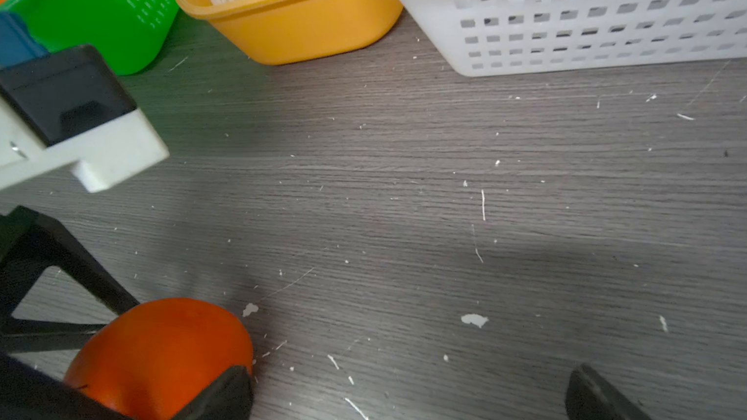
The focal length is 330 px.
<question>Move the end effector until it points at the yellow tub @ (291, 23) — how far in each direction, sideways and vertical? A rough figure will do. Spell it out.</question>
<answer>Three inches left, three inches up.</answer>
<question>Still short of the yellow tub after the jaws advance 10 inches straight ahead?</question>
<answer>Nope.</answer>
